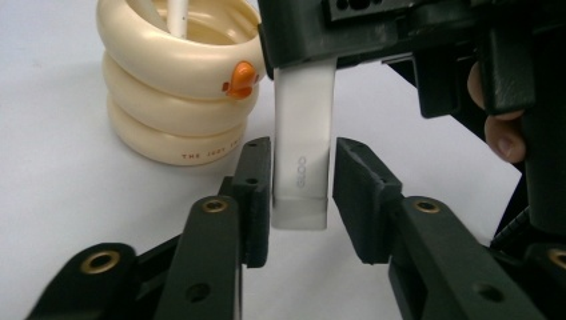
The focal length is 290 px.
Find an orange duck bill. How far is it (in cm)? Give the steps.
Position in the image: (242, 75)
Edges: (231, 97), (251, 65)
Size in pixels = sqrt((251 - 231)^2 + (97 - 65)^2) = 38 px
Real size: about 2.1 cm
Depth = focal length * real size / size in pixels = 290 * 2.1 / 38 = 16.0 cm
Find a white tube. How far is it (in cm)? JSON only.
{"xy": [303, 160], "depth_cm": 9.4}
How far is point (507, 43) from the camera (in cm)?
10.1
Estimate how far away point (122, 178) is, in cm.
19.4
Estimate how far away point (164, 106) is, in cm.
16.5
